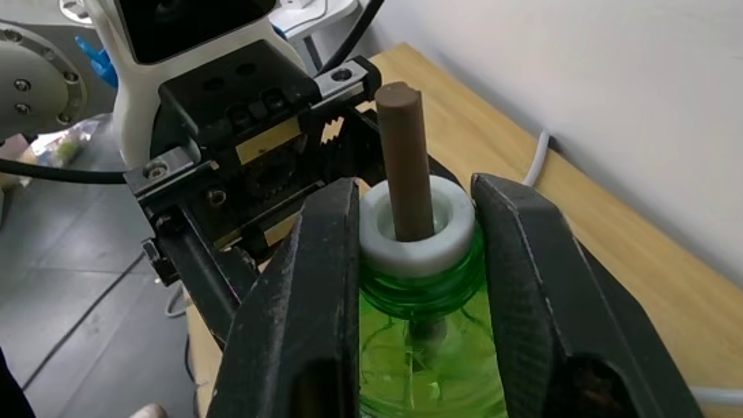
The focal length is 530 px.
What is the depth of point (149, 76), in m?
0.145
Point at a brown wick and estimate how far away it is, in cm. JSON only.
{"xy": [404, 161], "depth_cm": 8.3}
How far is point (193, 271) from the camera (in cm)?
13.8
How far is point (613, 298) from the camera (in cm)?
6.6
